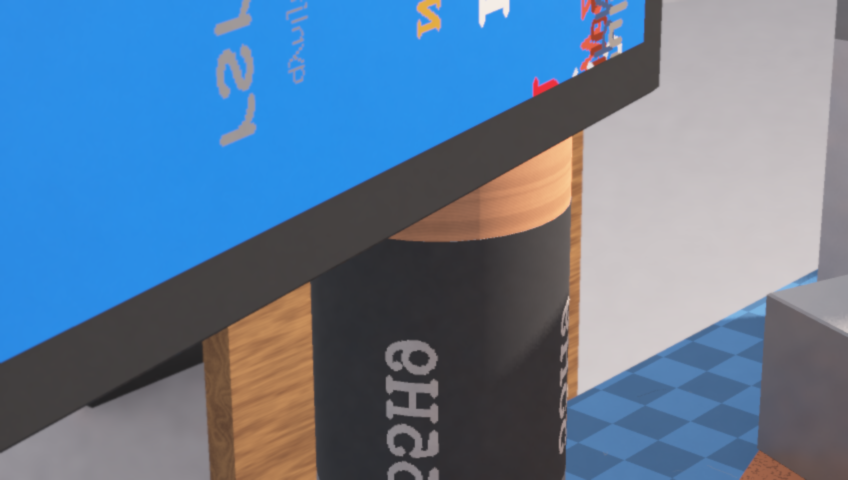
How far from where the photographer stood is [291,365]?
167.2cm

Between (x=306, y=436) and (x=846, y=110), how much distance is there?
47.92 inches

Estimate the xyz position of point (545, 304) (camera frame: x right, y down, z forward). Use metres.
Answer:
(0.026, 0.014, 0.395)

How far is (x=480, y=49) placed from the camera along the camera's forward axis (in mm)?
292

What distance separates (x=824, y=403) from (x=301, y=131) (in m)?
0.266

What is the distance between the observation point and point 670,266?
8.669 feet

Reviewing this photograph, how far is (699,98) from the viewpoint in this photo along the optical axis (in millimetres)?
3453

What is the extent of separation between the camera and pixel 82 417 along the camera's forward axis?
2195 millimetres

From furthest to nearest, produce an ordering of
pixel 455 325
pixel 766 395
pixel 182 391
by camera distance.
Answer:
pixel 182 391 → pixel 766 395 → pixel 455 325

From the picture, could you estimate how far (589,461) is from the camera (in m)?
0.512

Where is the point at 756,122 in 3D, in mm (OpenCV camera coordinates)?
(600, -212, 3304)

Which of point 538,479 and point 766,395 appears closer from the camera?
point 538,479

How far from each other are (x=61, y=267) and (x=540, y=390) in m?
0.200

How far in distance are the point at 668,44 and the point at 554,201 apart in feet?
11.484

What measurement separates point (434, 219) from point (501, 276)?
20 millimetres

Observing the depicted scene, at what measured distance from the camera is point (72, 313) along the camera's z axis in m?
0.219

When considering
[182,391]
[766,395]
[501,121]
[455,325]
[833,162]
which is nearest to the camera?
[501,121]

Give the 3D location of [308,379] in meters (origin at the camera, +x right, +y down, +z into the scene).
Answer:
(-0.107, 0.129, 1.694)

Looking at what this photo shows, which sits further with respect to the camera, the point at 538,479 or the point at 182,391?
the point at 182,391

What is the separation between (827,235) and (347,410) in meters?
0.208

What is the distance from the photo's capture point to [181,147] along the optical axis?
231 millimetres

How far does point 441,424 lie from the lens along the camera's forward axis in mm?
393

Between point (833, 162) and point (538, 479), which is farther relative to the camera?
point (833, 162)
